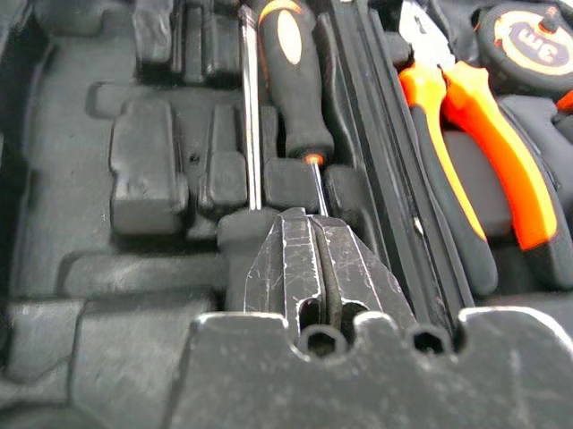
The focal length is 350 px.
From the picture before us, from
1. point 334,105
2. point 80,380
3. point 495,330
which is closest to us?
point 495,330

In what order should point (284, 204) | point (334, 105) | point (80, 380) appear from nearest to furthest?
point (80, 380) < point (284, 204) < point (334, 105)

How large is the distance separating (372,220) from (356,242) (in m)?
0.046

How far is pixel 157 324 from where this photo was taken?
3.74 inches

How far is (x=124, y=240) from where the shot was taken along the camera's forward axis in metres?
0.118

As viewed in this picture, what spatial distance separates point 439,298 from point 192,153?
9.7 cm

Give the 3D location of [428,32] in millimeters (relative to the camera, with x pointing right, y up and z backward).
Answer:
(73, 91, -178)

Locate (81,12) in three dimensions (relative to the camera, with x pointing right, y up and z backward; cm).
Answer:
(-9.0, 8.9, -15.7)

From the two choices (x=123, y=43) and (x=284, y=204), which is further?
(x=123, y=43)

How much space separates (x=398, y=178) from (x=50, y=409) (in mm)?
125

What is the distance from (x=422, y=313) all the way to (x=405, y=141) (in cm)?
6.4

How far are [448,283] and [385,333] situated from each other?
7.2 cm

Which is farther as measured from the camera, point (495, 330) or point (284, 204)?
point (284, 204)

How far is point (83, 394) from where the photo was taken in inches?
3.46

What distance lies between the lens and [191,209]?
120mm

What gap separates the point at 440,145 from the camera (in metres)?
0.144

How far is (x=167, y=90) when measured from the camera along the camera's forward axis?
15.1cm

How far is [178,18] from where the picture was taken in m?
0.160

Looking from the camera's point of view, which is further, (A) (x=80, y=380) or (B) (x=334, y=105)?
(B) (x=334, y=105)

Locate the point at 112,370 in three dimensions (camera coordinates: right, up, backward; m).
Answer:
(-0.044, -0.040, -0.090)

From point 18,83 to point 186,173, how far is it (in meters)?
0.072

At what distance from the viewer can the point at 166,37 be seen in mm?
149

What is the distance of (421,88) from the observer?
0.158m
